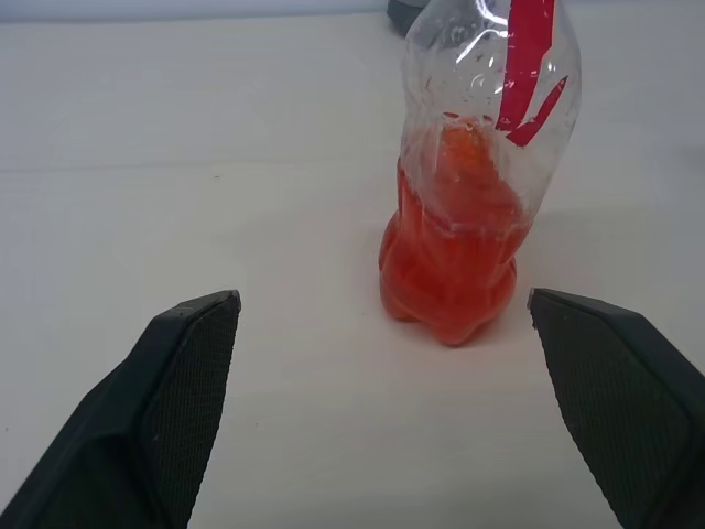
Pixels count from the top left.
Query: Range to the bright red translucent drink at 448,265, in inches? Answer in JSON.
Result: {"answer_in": 6.6}
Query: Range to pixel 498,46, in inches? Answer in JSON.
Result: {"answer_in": 4.8}
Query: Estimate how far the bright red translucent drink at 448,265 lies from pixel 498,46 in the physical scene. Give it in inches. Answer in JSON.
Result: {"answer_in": 3.0}
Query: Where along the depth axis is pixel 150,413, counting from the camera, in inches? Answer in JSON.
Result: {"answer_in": 2.4}
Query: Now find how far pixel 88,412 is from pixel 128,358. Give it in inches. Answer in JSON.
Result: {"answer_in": 0.4}
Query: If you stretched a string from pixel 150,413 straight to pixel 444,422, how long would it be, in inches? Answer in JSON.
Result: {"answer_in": 4.5}
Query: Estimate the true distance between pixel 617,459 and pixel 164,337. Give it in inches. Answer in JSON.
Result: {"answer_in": 3.1}
